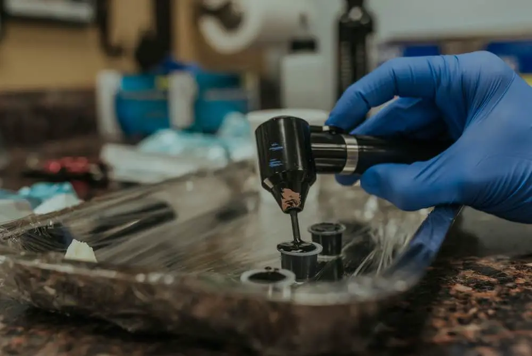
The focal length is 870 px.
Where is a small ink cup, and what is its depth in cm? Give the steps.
Pixel: (269, 280)
Edges: (240, 276), (294, 282)
Apparent span = √((294 − 240)² + (282 − 276)²) = 54 px
True span ≈ 2.1 cm
Depth = focal length × true span / apparent span = 870 × 2.1 / 54 = 33.8 cm
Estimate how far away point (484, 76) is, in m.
0.390
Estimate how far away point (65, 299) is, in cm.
32.7
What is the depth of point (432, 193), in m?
0.379
